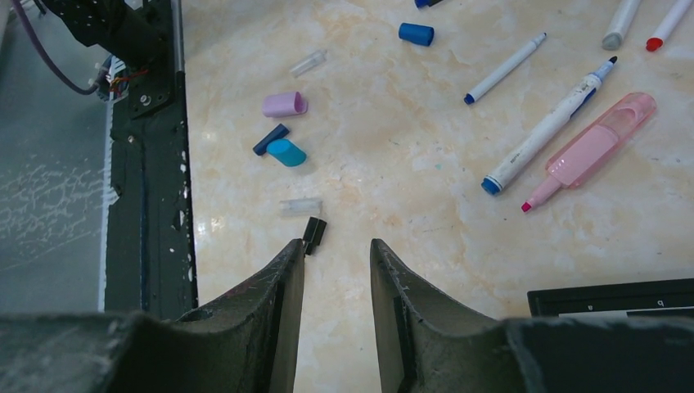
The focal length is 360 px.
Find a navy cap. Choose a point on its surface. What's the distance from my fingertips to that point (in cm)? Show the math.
Where the fingertips would meet: at (337, 248), depth: about 14.9 cm
Navy cap: at (270, 139), depth: about 36.1 cm
Forward = object depth - fingertip depth = 36.1 - 14.9 = 21.2 cm
Right of the fingertips: about -7.4 cm
Down from the fingertips: about -8.1 cm
Total distance = sqrt(forward^2 + right^2 + down^2) = sqrt(21.2^2 + (-7.4)^2 + (-8.1)^2) = 23.9 cm
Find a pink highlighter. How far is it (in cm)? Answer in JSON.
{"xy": [591, 150], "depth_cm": 24.8}
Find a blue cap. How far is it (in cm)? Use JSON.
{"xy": [286, 152], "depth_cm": 32.7}
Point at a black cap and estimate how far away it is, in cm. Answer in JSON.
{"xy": [314, 233], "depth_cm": 31.1}
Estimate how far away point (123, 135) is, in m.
0.454
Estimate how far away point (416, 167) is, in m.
0.305
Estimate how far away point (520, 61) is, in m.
0.295
